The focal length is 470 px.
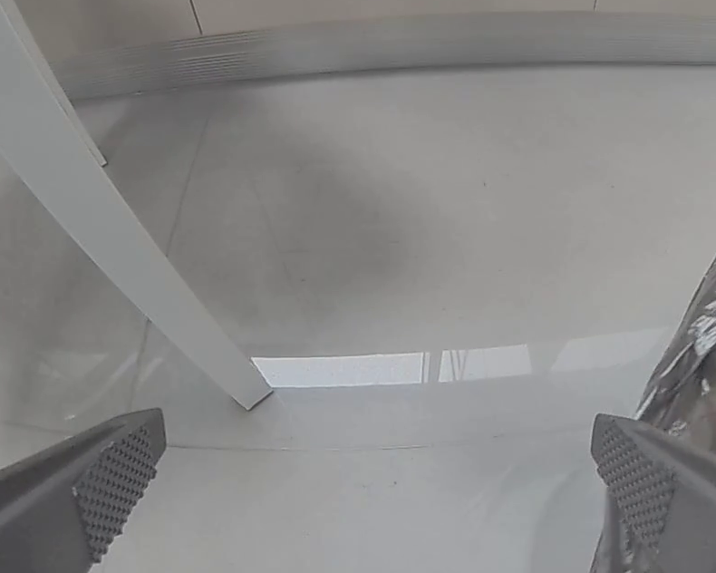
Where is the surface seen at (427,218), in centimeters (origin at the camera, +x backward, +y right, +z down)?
(-45.0, 6.7, -6.5)

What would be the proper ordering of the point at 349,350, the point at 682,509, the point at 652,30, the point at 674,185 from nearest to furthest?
1. the point at 682,509
2. the point at 349,350
3. the point at 674,185
4. the point at 652,30

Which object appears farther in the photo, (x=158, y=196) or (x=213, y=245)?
(x=158, y=196)

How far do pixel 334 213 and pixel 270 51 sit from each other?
266mm

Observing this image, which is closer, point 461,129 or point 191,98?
point 461,129

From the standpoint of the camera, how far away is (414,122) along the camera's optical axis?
52.3 cm

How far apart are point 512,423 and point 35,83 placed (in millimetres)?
355

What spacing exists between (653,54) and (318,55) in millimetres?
478

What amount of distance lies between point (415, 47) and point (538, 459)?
0.494m

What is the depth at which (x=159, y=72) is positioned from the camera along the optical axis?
57.9cm

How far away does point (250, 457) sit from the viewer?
35.2 centimetres

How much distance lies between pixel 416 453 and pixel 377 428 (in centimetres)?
3.5

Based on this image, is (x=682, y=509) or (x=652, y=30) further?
(x=652, y=30)

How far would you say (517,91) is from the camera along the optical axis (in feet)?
1.764

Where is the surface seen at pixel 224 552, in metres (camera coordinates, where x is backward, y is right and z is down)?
(-0.318, -0.094, 0.194)

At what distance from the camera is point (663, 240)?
0.409 m

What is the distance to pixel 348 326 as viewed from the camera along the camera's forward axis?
1.317 feet

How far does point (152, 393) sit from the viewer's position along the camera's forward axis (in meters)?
0.383

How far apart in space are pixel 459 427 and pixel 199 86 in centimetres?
54.7

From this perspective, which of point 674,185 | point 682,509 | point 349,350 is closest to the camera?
point 682,509

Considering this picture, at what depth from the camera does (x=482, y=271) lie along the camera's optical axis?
41.5 centimetres

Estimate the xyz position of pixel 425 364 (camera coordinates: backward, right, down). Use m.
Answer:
(-0.378, 0.054, 0.063)

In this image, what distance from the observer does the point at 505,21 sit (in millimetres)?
513
